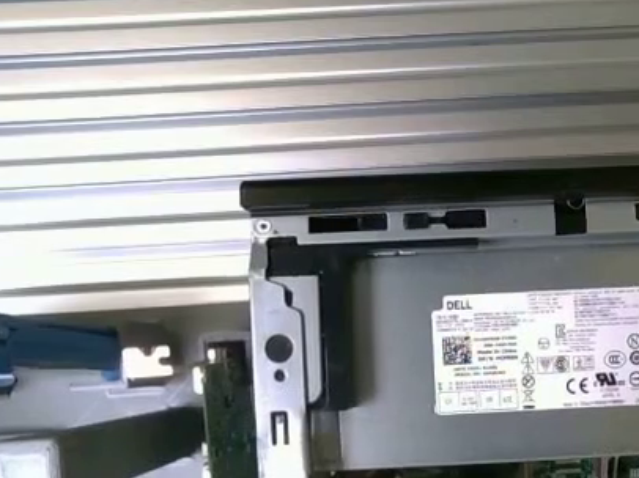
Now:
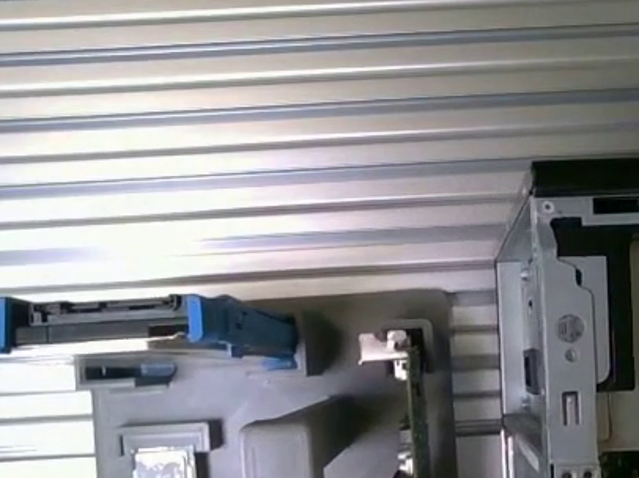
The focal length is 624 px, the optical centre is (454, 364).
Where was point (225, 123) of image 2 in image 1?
[67, 135]
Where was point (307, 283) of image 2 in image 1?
[149, 295]
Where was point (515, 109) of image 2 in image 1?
[355, 120]
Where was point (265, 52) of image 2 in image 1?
[106, 64]
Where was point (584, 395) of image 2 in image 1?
[294, 415]
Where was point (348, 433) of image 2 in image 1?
[185, 442]
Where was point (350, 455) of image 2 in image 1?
[193, 463]
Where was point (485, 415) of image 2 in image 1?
hidden
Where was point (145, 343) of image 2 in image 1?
out of view
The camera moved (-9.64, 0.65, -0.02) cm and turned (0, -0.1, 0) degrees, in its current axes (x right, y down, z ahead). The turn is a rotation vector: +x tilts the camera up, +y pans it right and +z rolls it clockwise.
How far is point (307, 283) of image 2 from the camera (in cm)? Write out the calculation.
In image 1: (149, 295)
Lens distortion: small
Without the rotation = (149, 295) rotated by (0, 0.1, 0) degrees = (150, 295)
Disparity in x = 150 − 307 = -157 px
Pixels from centre = 150 − 454 = -304 px
Depth = (focal length × move right − pixels from centre × move ahead) / disparity = (624 × (-9.64) − (-304) × (-0.02)) / (-157) = (-6015.36 − 6.08) / (-157) = -6021.44 / (-157) = 38.4 cm
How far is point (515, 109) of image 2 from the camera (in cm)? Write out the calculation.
In image 1: (355, 120)
Lens distortion: small
Without the rotation = (355, 120) rotated by (0, 0.1, 0) degrees = (356, 120)
Disparity in x = 356 − 515 = -159 px
Pixels from centre = 356 − 454 = -98 px
Depth = (focal length × move right − pixels from centre × move ahead) / disparity = (624 × (-9.64) − (-98) × (-0.02)) / (-159) = (-6015.36 − 1.96) / (-159) = -6017.32 / (-159) = 37.8 cm
